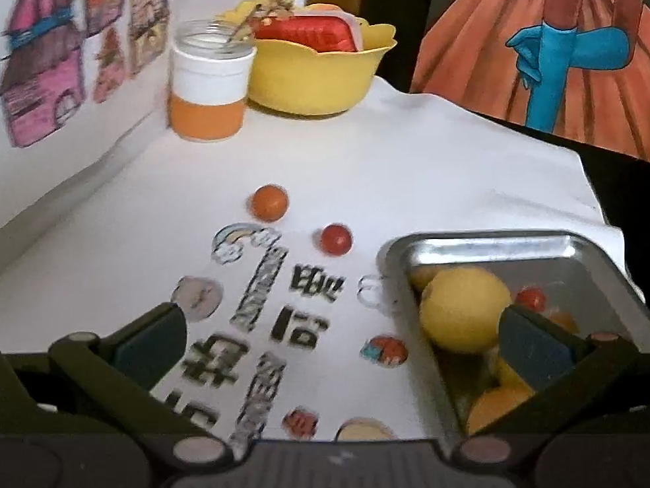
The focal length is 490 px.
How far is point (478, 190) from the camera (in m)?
0.502
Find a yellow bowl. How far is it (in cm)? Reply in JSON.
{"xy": [292, 78], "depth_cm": 51.4}
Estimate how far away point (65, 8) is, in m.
0.269
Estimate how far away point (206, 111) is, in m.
0.461
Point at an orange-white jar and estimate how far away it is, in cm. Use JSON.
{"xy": [211, 69], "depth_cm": 43.6}
